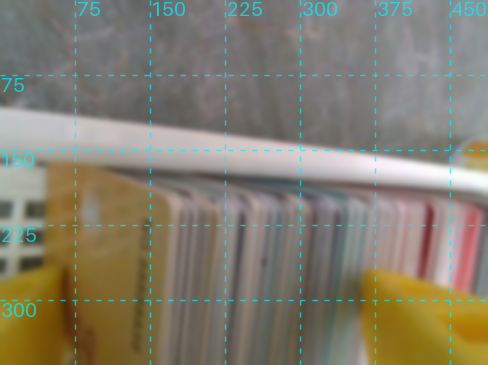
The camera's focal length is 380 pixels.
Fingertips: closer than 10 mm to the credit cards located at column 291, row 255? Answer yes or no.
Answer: no
